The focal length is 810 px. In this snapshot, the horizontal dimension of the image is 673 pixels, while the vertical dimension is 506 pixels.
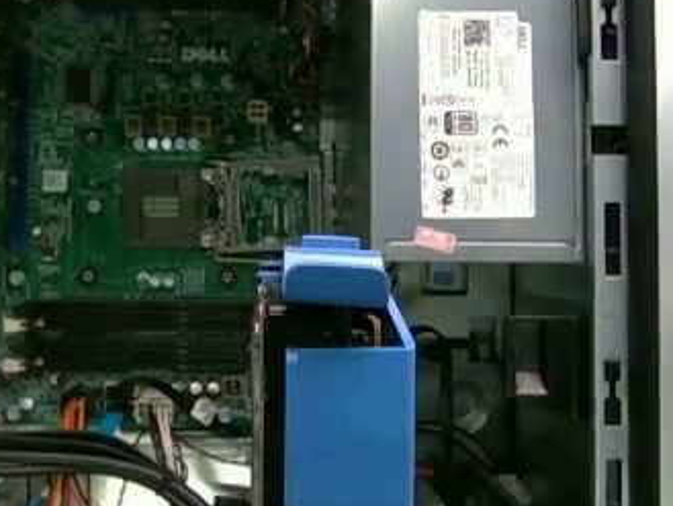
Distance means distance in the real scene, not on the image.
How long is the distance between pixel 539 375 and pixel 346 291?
0.204 metres

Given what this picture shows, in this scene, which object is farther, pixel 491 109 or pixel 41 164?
pixel 41 164

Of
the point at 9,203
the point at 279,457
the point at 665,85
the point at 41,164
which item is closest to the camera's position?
the point at 279,457

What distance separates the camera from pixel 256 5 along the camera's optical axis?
1.223 feet

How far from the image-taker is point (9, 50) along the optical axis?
39.2cm

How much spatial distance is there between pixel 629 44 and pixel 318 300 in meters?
0.221

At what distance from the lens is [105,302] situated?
0.425 m

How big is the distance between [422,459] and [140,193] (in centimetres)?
20.2

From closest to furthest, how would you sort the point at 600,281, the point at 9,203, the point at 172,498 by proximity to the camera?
the point at 600,281
the point at 172,498
the point at 9,203

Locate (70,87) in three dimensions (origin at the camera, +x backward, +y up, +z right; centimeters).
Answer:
(-42.5, 9.0, -14.4)

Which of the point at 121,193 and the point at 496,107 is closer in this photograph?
the point at 496,107

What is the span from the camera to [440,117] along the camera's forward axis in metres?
0.303

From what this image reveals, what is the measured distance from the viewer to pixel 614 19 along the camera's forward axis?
299mm

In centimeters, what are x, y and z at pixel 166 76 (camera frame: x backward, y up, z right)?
(-42.5, 9.5, -9.1)

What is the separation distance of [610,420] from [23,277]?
0.969 feet

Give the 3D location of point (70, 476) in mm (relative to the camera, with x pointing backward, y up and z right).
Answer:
(-372, -104, -124)

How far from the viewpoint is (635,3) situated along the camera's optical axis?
0.968 feet

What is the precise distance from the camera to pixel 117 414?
404mm

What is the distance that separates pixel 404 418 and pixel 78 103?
1.166 feet

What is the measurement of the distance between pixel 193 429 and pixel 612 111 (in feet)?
0.858

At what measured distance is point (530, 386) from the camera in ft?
1.015

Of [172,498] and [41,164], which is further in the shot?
[41,164]

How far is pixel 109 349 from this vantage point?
0.425 meters
